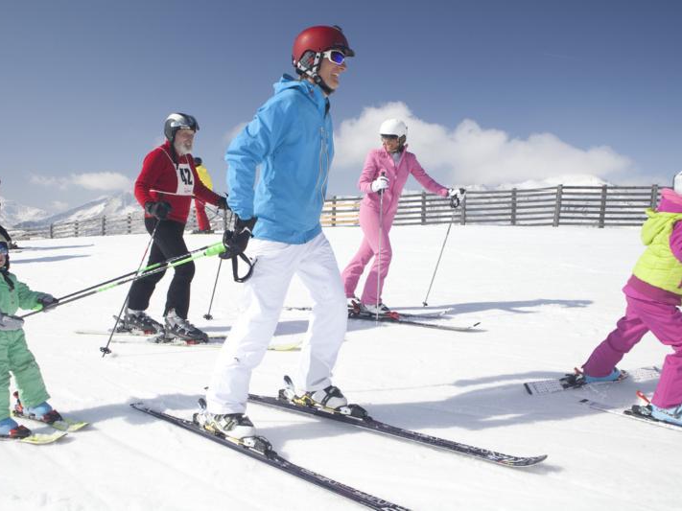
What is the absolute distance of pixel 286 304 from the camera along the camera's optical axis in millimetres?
7265

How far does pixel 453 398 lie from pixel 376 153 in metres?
3.54

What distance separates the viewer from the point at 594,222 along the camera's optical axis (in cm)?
2296

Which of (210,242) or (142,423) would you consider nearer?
(142,423)

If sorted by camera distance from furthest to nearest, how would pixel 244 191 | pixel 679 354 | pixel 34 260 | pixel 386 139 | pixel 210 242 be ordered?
1. pixel 210 242
2. pixel 34 260
3. pixel 386 139
4. pixel 679 354
5. pixel 244 191

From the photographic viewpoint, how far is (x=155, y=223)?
5011 mm

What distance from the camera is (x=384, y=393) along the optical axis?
142 inches

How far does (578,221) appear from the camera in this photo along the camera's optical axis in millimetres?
22670

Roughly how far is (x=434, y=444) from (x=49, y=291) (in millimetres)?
8284

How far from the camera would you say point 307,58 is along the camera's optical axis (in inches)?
111

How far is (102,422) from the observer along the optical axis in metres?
2.94

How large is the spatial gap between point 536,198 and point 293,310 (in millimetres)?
20267

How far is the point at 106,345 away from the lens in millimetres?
4569

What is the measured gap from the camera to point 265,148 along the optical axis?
2.59 meters

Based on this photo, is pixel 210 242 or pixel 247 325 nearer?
pixel 247 325

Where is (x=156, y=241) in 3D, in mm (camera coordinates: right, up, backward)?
(-1963, 154, -4860)

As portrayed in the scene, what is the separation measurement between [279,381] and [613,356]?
2.66 meters

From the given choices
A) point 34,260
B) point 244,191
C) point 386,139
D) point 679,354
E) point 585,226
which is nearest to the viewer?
point 244,191

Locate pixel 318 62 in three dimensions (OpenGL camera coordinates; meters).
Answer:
(-0.14, 1.18, -2.81)

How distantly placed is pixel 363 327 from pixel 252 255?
326 centimetres

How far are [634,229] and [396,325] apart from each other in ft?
56.1

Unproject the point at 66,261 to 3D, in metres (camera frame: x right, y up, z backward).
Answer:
(-7.49, -0.16, -12.39)

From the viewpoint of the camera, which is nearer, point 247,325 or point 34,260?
point 247,325
